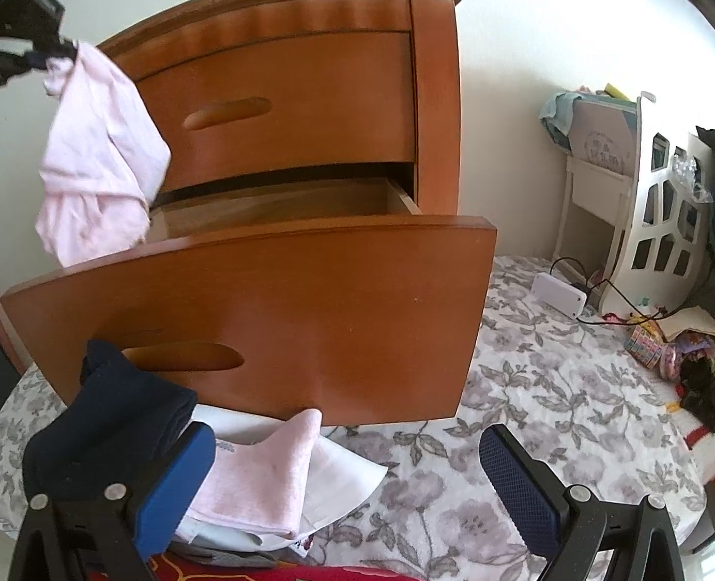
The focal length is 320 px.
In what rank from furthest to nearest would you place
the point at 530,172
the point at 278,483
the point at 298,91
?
the point at 530,172
the point at 298,91
the point at 278,483

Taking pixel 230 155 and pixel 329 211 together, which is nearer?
pixel 230 155

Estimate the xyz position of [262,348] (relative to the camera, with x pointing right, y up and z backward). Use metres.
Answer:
(-0.054, -0.033, -0.173)

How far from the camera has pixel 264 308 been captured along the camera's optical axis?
0.524 feet

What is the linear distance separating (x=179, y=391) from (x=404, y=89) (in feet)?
1.049

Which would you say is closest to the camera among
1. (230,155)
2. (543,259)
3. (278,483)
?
(278,483)

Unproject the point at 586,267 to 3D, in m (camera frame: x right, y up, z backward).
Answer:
(0.649, 0.088, -0.733)

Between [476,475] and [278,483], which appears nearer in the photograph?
[278,483]

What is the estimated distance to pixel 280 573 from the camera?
11.1 cm

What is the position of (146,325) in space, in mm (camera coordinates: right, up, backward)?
(-128, -18, -161)

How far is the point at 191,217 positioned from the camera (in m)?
0.421

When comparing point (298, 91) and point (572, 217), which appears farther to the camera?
point (572, 217)

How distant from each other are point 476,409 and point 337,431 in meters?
0.173

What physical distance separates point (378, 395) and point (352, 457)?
0.184 feet

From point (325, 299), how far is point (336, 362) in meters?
0.043

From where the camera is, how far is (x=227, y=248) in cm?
14.2

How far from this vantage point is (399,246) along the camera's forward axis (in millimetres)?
146

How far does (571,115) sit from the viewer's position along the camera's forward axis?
0.478 m

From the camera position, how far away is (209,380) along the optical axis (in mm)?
184

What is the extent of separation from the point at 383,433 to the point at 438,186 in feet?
0.909

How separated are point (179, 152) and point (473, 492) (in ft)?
1.561

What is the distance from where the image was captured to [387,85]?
0.266 metres

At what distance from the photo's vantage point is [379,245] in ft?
0.475
